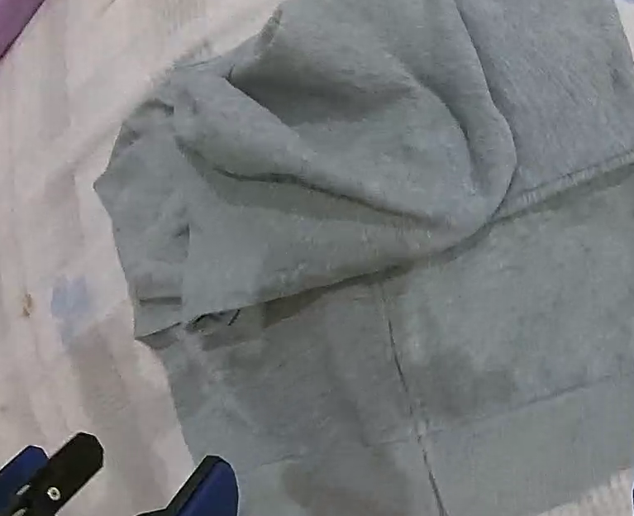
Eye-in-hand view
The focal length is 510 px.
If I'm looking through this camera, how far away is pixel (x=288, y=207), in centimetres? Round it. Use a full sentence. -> From the lens, pixel (x=288, y=207) is about 38 centimetres away.
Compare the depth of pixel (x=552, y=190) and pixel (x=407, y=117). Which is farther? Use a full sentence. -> Checking pixel (x=552, y=190) against pixel (x=407, y=117), the farther from the camera turns out to be pixel (x=407, y=117).
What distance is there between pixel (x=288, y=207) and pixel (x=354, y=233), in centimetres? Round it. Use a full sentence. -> The 3D distance between pixel (x=288, y=207) and pixel (x=354, y=233) comes to 6 centimetres.
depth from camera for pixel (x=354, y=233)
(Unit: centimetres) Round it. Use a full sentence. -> The range from the camera to pixel (x=354, y=233) is 35 centimetres.
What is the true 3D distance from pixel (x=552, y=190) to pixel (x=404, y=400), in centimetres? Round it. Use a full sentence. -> A straight line from pixel (x=552, y=190) to pixel (x=404, y=400) would be 17 centimetres long.
